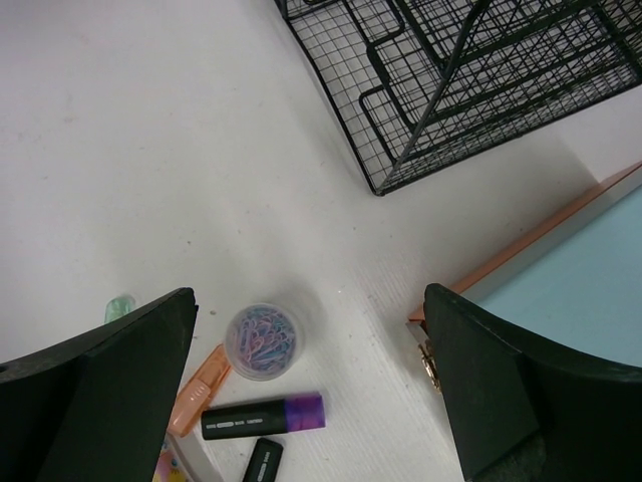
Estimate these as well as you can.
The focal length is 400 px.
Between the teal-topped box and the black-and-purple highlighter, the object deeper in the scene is the black-and-purple highlighter.
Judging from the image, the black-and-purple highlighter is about 106 mm long.
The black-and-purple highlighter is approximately 29 mm in width.
